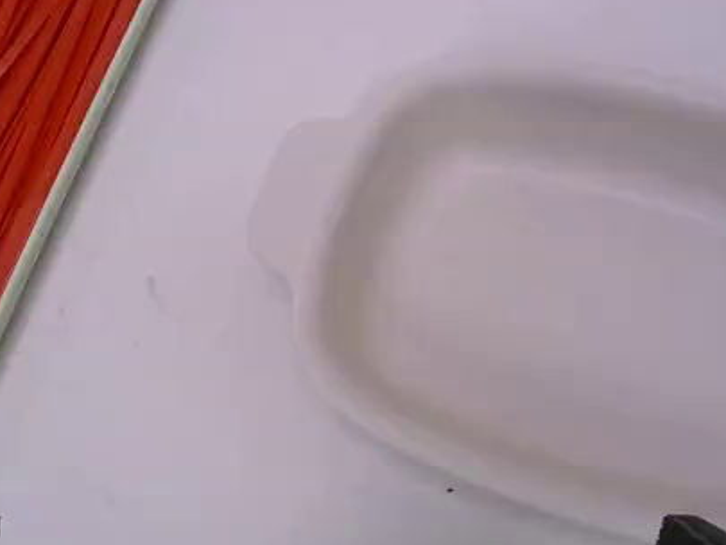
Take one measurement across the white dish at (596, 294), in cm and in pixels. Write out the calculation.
Real size ≈ 14.4 cm
Edge pixels: (545, 510), (613, 83)
Apparent size = √((613 − 545)² + (510 − 83)²) = 432 px
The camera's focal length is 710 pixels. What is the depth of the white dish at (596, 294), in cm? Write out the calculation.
Distance from the camera = focal length × real size ÷ apparent size = 710 × 14.4 ÷ 432 = 23.7 cm
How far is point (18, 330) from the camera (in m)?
0.296
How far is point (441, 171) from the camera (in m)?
0.276
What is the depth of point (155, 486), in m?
0.268
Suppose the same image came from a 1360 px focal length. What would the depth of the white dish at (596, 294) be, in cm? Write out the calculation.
Distance from the camera = focal length × real size ÷ apparent size = 1360 × 14.4 ÷ 432 = 45.3 cm
